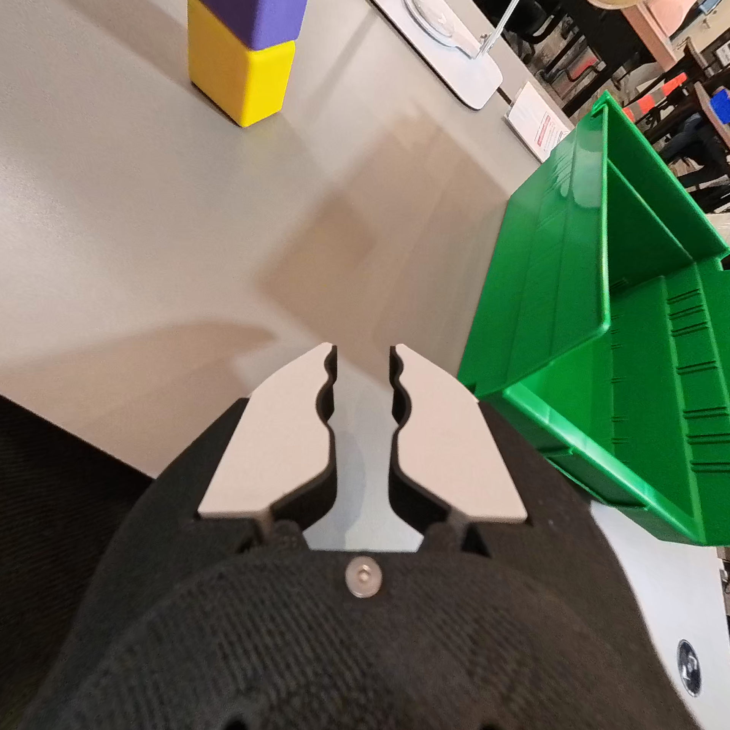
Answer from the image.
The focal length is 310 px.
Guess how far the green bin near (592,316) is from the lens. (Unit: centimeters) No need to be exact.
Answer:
~13 cm
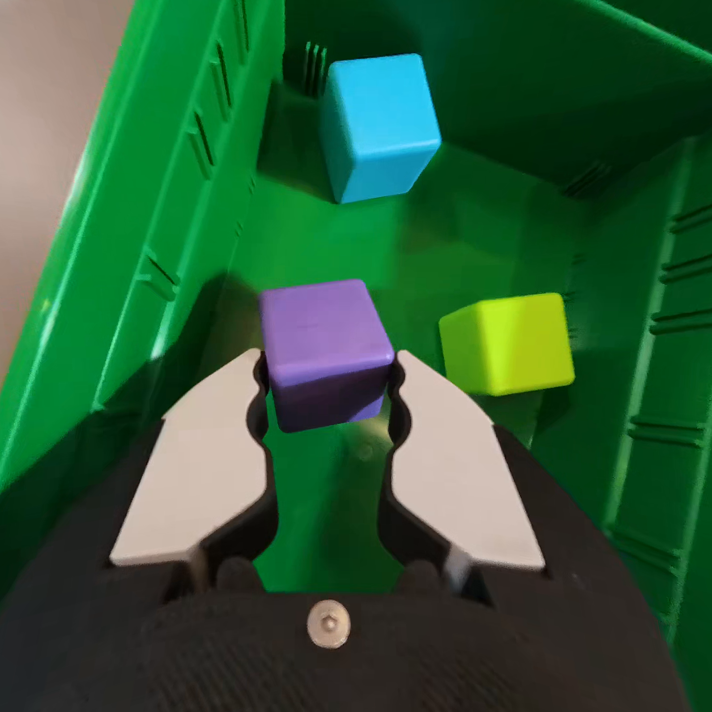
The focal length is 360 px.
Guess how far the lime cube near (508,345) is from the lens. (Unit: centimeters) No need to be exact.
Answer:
~16 cm
